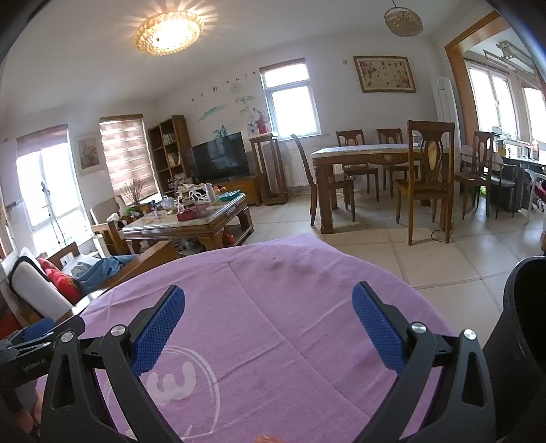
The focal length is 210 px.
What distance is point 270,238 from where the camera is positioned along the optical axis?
7.031 ft

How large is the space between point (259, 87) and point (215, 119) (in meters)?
0.984

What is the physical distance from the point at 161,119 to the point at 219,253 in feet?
14.802

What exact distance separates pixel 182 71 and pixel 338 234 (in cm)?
367.6

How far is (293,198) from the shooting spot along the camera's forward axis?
3.229 m

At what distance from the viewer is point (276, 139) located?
296.2cm

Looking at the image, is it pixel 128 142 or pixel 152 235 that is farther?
pixel 128 142

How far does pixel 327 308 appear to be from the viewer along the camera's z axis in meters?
0.235

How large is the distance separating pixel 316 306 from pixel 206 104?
4013 millimetres

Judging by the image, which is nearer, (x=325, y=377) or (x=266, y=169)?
(x=325, y=377)

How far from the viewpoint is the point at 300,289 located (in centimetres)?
27.8

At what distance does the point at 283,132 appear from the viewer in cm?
317.2

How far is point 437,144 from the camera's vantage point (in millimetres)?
1049

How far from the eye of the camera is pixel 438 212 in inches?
67.53

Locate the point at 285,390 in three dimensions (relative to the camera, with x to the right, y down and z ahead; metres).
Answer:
(0.015, 0.145, 0.147)

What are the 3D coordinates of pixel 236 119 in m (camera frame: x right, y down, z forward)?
(-0.551, -1.866, 3.227)

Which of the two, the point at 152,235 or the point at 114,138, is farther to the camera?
the point at 114,138
